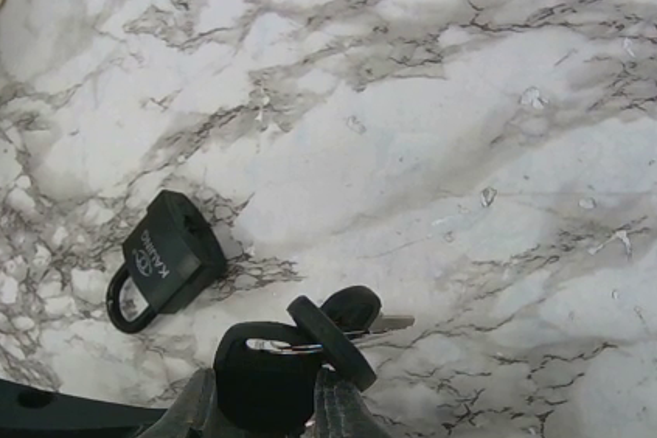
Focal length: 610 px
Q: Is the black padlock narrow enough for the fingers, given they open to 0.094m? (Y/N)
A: Y
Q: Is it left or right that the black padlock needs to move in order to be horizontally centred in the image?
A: right
